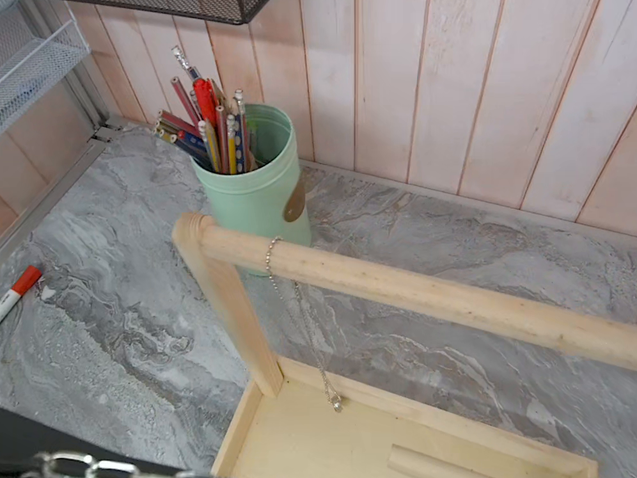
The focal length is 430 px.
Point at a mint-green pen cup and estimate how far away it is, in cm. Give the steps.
Pixel: (255, 199)
Opposite edges: (203, 187), (300, 170)
Size in pixels = √((300 − 203)² + (187 − 170)²) = 98 px
Physical size ≈ 9.8 cm
Depth = focal length × physical size ÷ size in pixels = 430 × 9.8 ÷ 98 = 43.0 cm
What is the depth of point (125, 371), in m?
0.493
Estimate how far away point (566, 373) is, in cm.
42.5
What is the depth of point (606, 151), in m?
0.452
